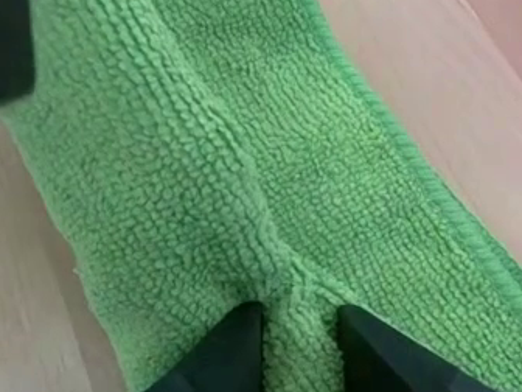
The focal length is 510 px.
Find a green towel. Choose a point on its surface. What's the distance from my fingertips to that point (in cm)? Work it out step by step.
Where the fingertips would meet: at (307, 333), depth ≈ 10.9 cm
Green towel: at (281, 280), depth ≈ 10.2 cm
Ahead = object depth - fingertip depth = 10.2 - 10.9 = -0.7 cm
Right of the fingertips ≈ -0.6 cm
Down from the fingertips ≈ -1.2 cm
Distance = sqrt(ahead^2 + right^2 + down^2) = sqrt((-0.7)^2 + (-0.6)^2 + (-1.2)^2) = 1.5 cm
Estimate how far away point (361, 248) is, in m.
0.110
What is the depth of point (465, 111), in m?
0.121
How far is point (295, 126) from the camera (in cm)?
11.8
